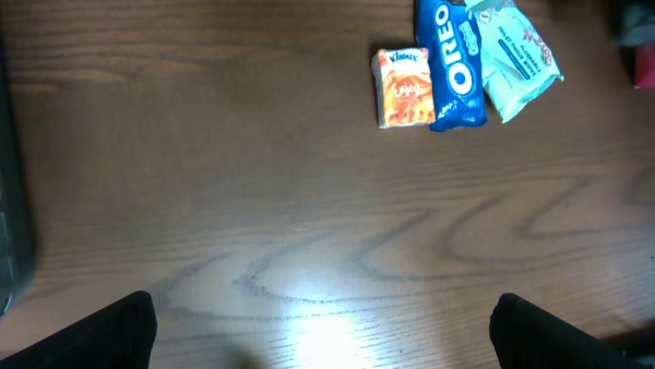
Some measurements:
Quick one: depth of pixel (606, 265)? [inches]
16.4 in

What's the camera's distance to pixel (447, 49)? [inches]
13.6 in

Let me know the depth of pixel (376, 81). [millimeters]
352 mm

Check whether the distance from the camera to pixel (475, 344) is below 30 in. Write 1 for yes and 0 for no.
1

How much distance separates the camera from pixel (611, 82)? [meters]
0.410 m

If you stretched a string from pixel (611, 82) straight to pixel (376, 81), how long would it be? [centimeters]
28.5 cm

